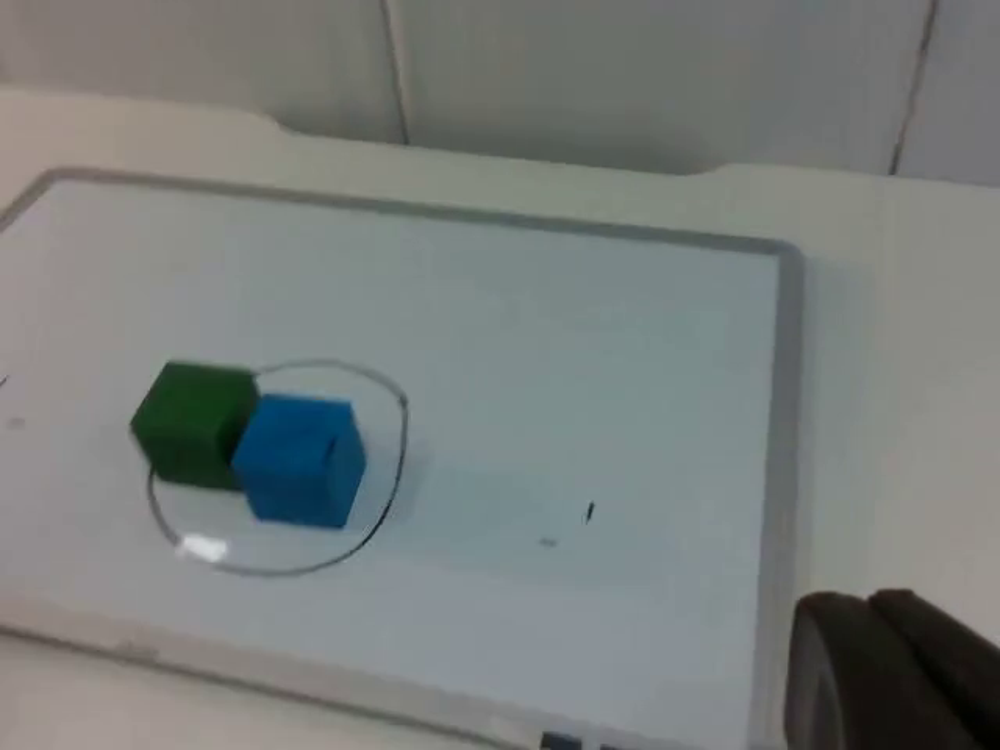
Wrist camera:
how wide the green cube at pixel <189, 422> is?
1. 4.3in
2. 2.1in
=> 2
